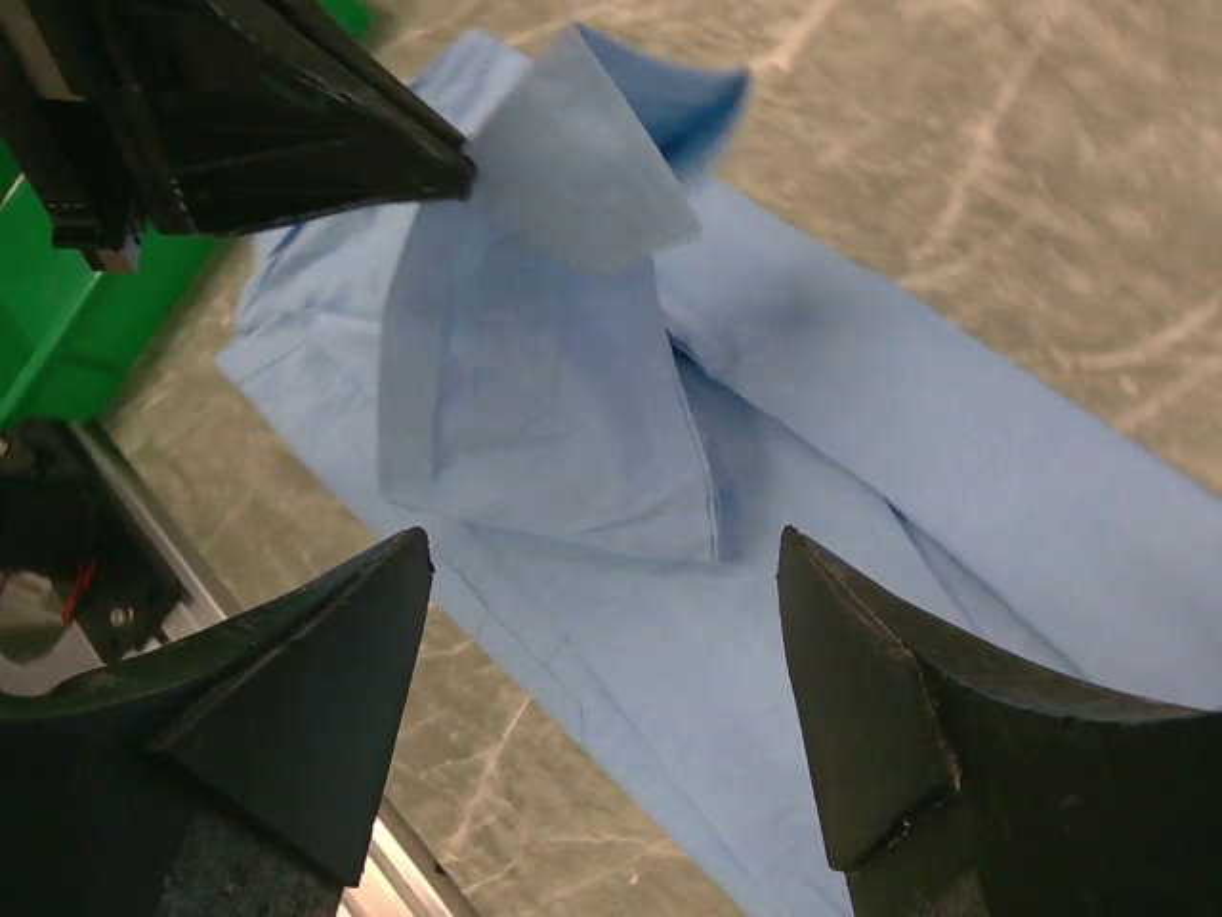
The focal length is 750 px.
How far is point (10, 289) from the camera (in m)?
0.57
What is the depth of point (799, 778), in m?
0.33
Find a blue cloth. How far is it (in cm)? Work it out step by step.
Position in the image: (854, 421)
Endpoints: (525, 685), (914, 299)
Apparent size = √((914 - 525)² + (685 - 299)²) = 548 px
Real size ≈ 26.8 cm
Distance from the camera = focal length × real size / apparent size = 750 × 26.8 / 548 = 36.7 cm
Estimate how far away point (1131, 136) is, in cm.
33.4
